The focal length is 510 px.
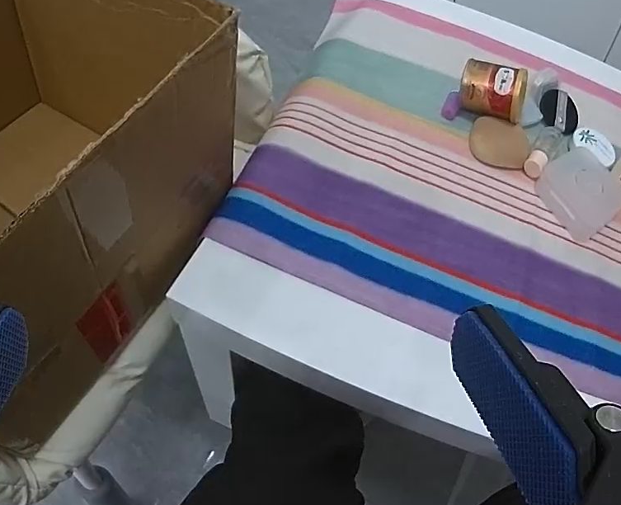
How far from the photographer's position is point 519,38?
593 mm

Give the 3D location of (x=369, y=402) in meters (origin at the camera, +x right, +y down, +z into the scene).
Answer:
(0.045, 0.109, 0.357)

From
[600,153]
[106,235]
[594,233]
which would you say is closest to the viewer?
[106,235]

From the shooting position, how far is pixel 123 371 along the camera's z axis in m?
0.393

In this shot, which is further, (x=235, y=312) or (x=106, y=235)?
(x=235, y=312)

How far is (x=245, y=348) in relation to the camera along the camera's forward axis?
14.71 inches

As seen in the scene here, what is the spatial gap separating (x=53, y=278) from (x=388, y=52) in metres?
0.446

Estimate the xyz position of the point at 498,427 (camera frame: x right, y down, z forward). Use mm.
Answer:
(38, 36, 93)

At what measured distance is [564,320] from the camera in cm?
38.6

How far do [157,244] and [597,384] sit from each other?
14.30 inches

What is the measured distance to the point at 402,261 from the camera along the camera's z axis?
15.79 inches

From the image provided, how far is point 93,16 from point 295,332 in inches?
11.73

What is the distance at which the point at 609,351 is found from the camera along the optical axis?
373 mm

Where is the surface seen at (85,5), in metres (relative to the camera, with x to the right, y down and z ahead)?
(-0.182, -0.198, 0.346)

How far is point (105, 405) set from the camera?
0.375 metres

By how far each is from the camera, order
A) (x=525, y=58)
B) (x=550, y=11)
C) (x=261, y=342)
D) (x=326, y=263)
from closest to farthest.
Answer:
1. (x=261, y=342)
2. (x=326, y=263)
3. (x=525, y=58)
4. (x=550, y=11)

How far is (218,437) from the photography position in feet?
2.440

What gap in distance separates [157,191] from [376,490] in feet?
2.179

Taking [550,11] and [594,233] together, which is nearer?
[594,233]

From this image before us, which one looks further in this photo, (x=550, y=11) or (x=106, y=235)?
(x=550, y=11)

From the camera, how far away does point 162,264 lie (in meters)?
0.376

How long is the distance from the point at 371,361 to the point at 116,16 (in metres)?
0.324

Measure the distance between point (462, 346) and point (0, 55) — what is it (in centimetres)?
49.2
